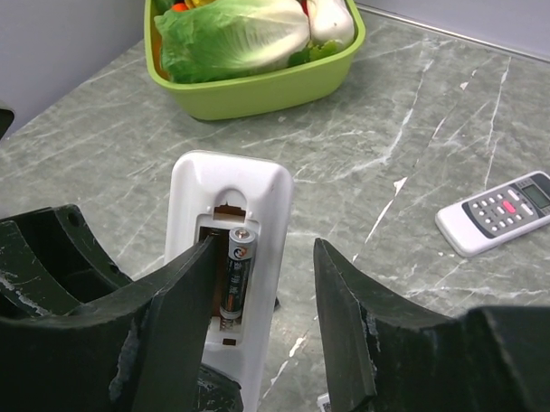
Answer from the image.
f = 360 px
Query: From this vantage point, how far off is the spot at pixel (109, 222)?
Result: The spot at pixel (109, 222) lies at roughly 414 mm from the camera.
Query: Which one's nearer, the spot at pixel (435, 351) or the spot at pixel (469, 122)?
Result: Comparing how far the spot at pixel (435, 351) and the spot at pixel (469, 122) are from the camera, the nearer is the spot at pixel (435, 351).
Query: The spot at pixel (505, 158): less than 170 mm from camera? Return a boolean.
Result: false
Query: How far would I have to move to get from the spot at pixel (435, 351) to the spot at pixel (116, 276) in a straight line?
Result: The distance of the spot at pixel (435, 351) from the spot at pixel (116, 276) is about 164 mm.
